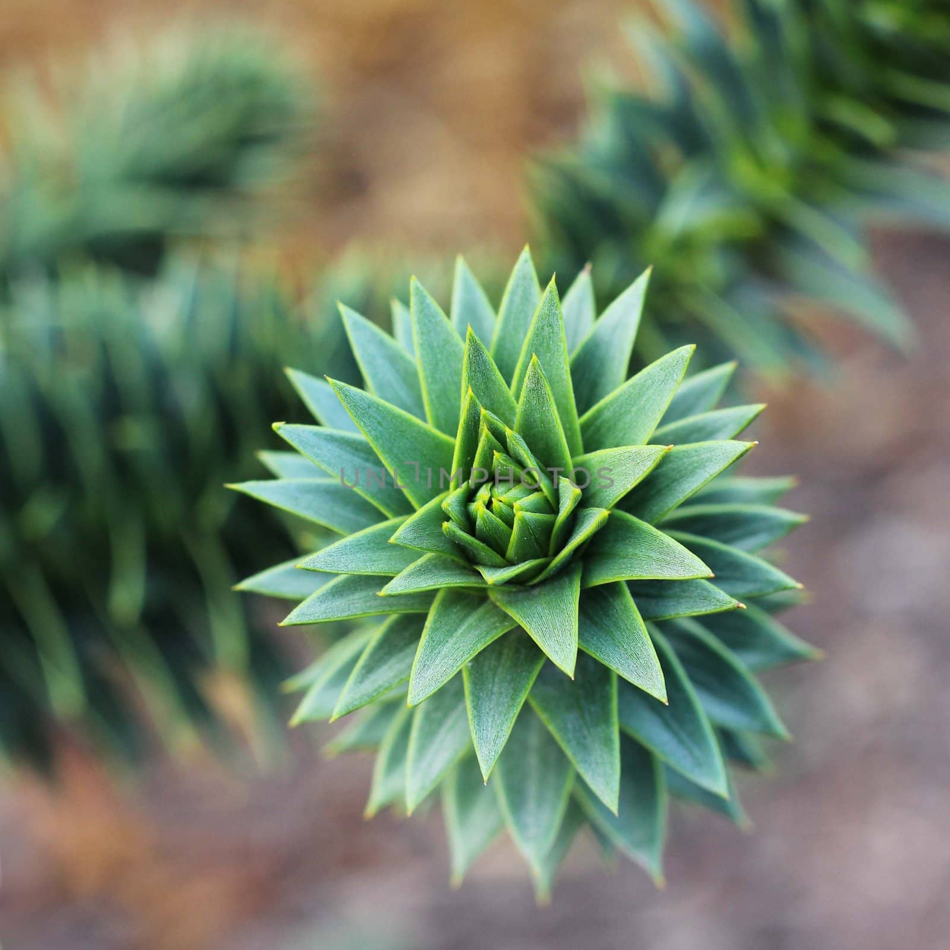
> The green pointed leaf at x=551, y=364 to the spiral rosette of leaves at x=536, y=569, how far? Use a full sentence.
The segment joining the green pointed leaf at x=551, y=364 and the spiral rosette of leaves at x=536, y=569 has a length of 2.9 centimetres.
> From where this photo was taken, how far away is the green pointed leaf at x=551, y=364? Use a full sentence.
From the lens, the green pointed leaf at x=551, y=364 is about 19.4 centimetres away.
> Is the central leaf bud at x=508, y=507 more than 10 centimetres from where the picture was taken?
Yes.
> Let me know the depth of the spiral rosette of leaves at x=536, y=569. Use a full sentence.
The camera is separated from the spiral rosette of leaves at x=536, y=569 by 19.7 centimetres.
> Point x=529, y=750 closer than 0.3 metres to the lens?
Yes.
